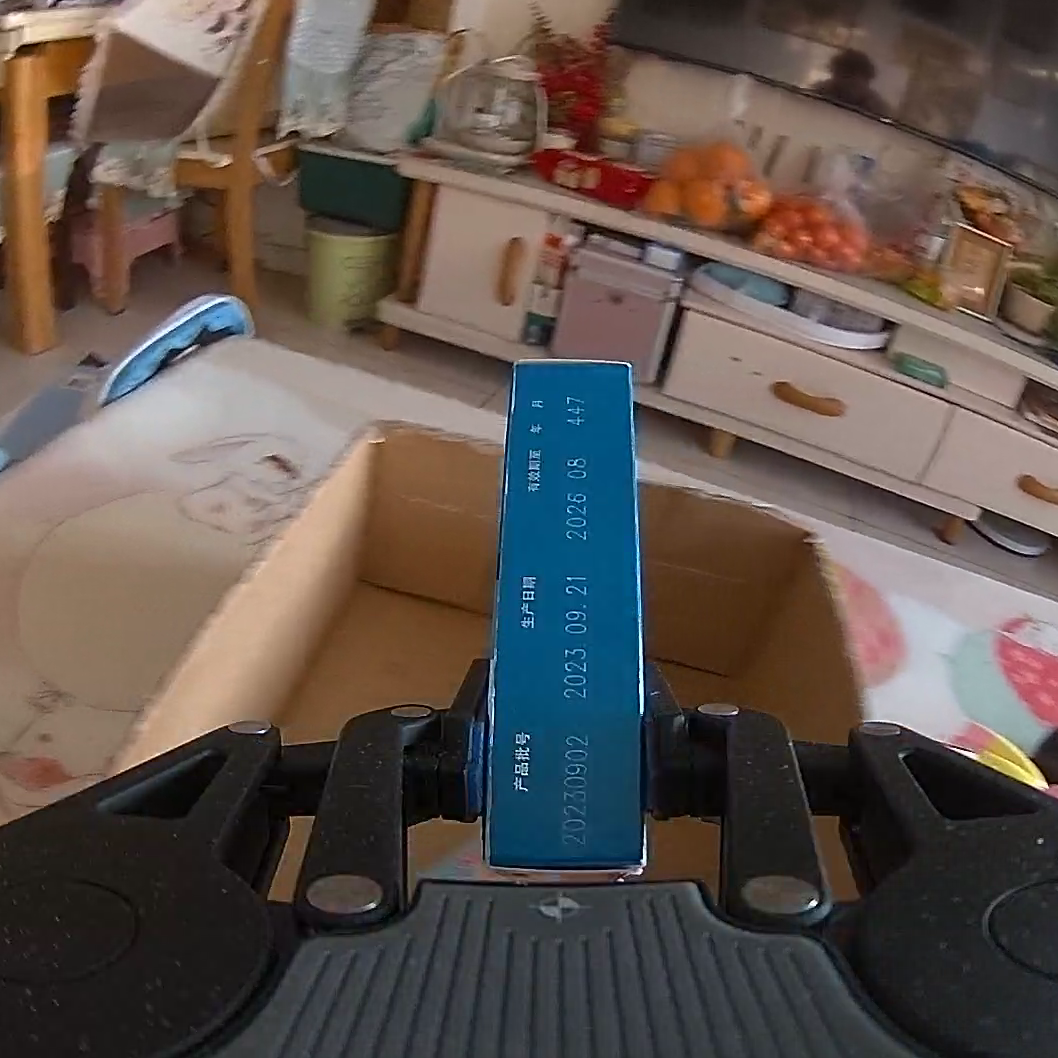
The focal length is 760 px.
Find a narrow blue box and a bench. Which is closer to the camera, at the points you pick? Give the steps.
Narrow blue box: at (571, 605), depth ≈ 12.2 cm
Bench: at (9, 625), depth ≈ 27.4 cm
Compare the depths: 12.2 < 27.4
Closer: narrow blue box
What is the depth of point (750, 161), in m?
1.100
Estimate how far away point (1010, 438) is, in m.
1.140
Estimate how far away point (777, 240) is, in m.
1.116
